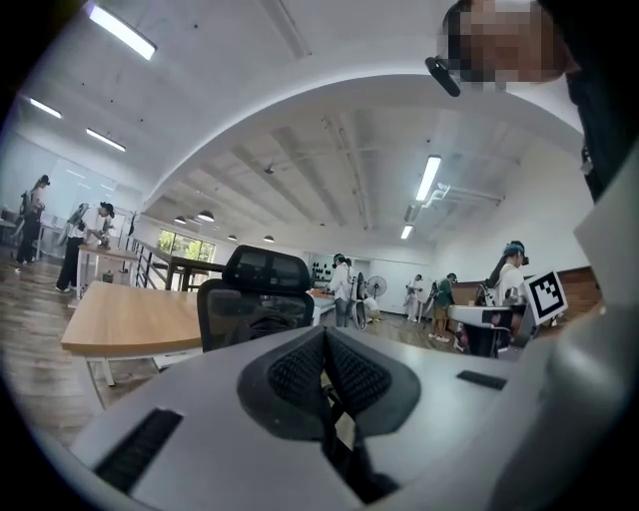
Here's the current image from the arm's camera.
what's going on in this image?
A fisheye view from a gripper over a pale table shows a bright, open room with wood-look flooring where several people stand at desks and work areas.
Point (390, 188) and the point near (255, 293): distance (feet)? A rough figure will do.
13 feet
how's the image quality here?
Bright but soft, with strong fisheye distortion and dark corners
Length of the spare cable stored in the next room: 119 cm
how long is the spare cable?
119 cm
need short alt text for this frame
Wide-angle gripper view of a busy white-walled workspace with people, desks and a black mesh office chair.
